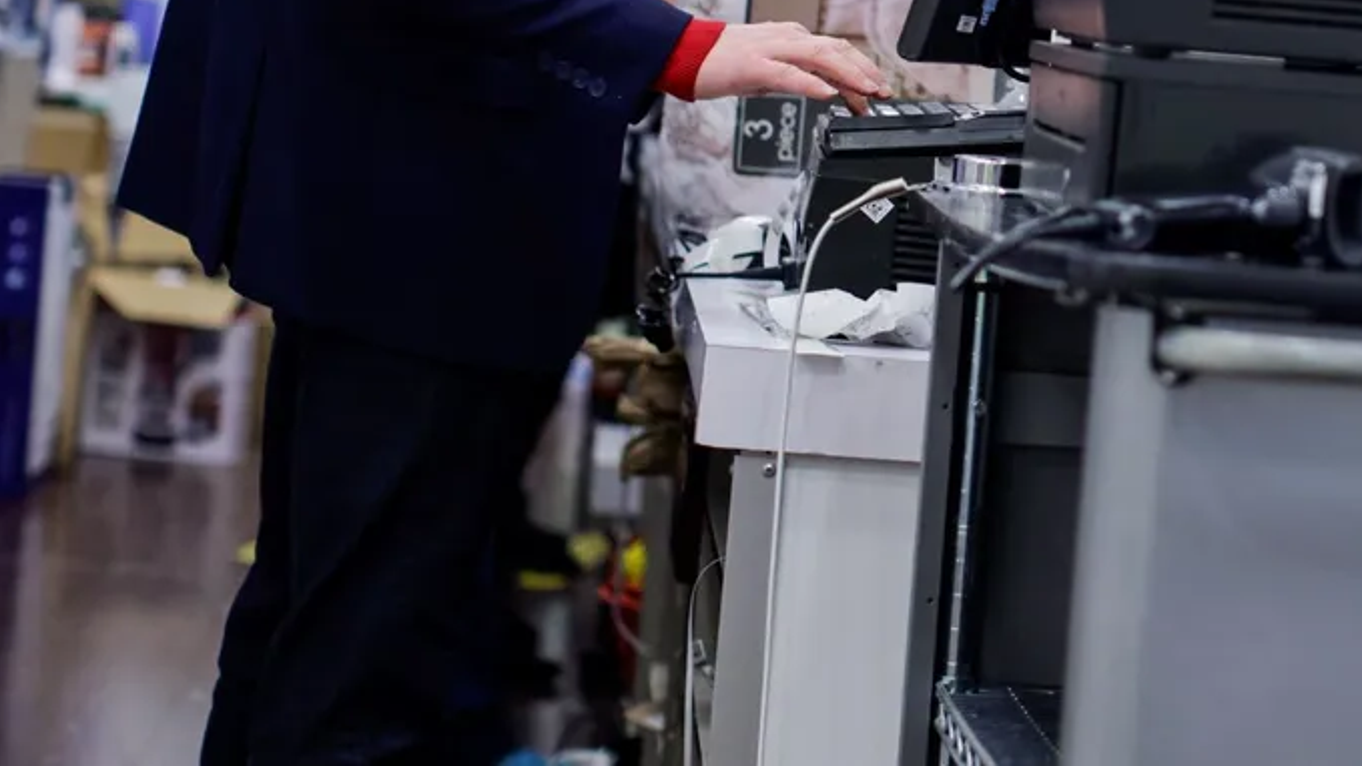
**Question:** Where along the depth axis is the white cable located at x=785, y=406, counting from the camera?
**Answer:** 256 cm

